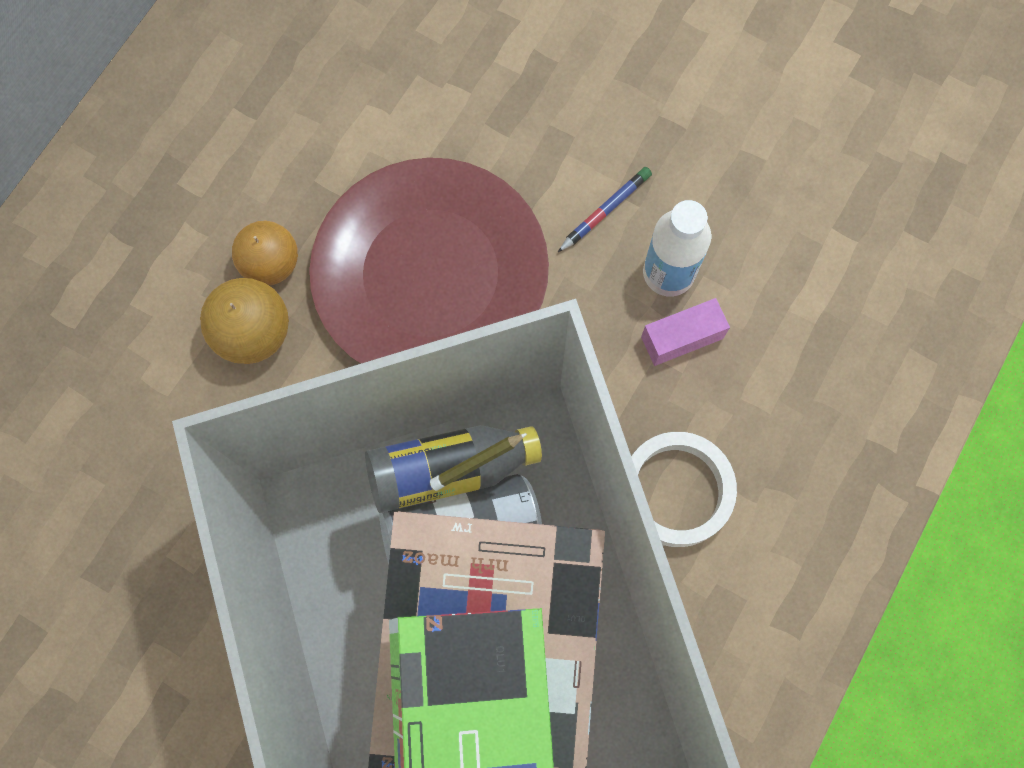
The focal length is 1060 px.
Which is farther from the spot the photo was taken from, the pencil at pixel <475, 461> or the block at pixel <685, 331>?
the block

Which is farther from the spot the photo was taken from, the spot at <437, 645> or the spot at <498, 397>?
the spot at <498, 397>

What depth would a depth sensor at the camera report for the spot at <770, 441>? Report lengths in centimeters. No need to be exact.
96 cm

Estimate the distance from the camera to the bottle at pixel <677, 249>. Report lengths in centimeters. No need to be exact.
90 cm

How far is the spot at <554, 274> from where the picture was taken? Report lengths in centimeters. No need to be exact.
100 cm

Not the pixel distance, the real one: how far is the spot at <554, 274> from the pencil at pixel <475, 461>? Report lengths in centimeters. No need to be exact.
28 cm

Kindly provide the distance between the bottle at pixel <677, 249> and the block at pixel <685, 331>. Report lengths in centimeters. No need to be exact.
9 cm

